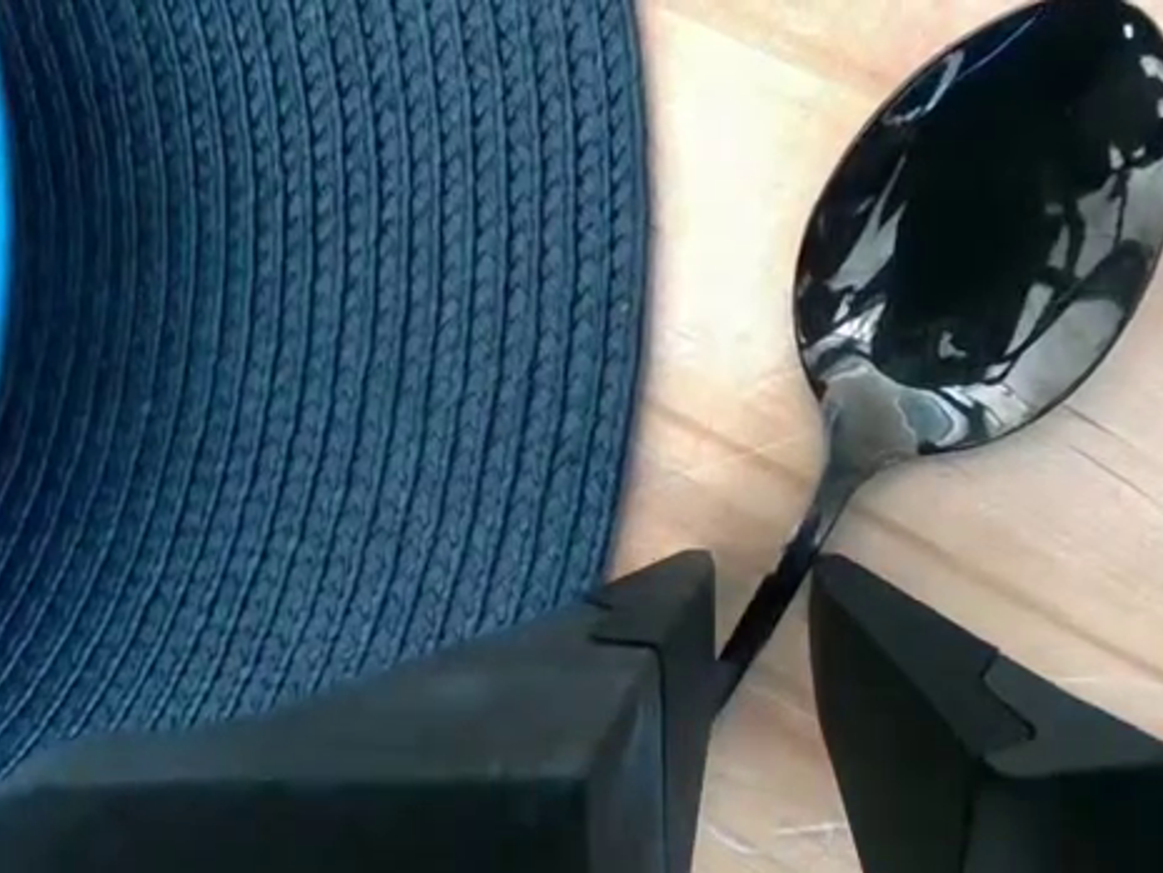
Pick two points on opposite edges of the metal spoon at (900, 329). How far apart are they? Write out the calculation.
Actual span ~ 3.5 cm
Edges: (801, 250), (1022, 426)
Span in the image = sqrt((1022 - 801)**2 + (426 - 250)**2) = 283 px
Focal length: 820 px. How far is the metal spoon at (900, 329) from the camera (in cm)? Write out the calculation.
Distance = focal length * actual span / span in the image = 820 * 3.5 / 283 = 10.1 cm
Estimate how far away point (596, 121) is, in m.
0.112
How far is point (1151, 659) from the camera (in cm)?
10.4
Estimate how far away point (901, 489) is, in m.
0.109
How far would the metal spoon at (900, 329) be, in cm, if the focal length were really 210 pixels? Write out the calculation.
Distance = focal length * actual span / span in the image = 210 * 3.5 / 283 = 2.6 cm
